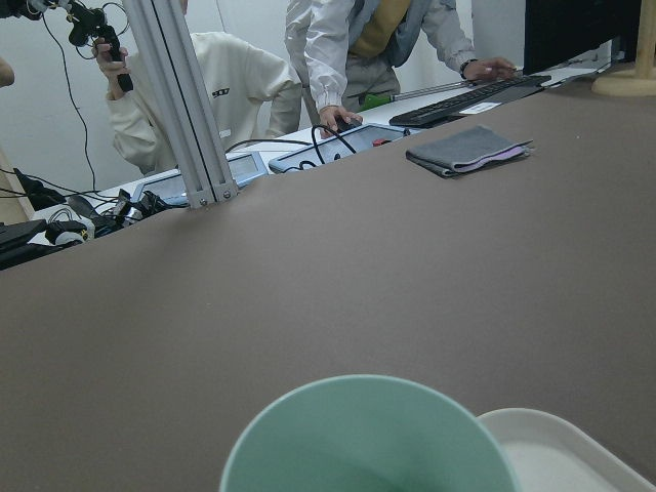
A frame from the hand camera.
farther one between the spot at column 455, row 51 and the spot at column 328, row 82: spot at column 455, row 51
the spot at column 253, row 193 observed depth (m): 0.66
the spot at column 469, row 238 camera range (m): 0.44
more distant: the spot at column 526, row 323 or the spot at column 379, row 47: spot at column 379, row 47
